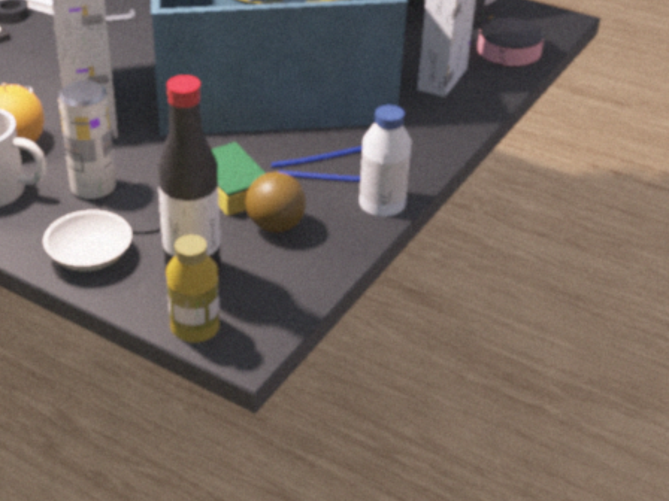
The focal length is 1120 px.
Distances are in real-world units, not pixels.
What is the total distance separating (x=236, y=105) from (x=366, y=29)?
18.4 cm

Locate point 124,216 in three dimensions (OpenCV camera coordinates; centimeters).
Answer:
(-23.8, -3.8, 125.7)

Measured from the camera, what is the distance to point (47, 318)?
2129mm

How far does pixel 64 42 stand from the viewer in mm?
1288

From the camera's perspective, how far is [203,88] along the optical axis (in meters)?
1.362

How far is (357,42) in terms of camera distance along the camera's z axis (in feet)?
4.438

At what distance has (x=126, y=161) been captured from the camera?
1.349 metres

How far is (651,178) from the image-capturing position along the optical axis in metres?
2.568

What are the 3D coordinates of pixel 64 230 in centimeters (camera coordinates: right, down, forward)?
(-29.7, -2.2, 121.7)

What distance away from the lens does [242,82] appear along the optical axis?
136.5cm

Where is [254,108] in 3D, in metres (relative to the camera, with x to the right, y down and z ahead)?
(-0.099, -0.177, 1.390)

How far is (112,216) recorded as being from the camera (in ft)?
4.009

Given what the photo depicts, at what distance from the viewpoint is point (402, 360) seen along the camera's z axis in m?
2.085
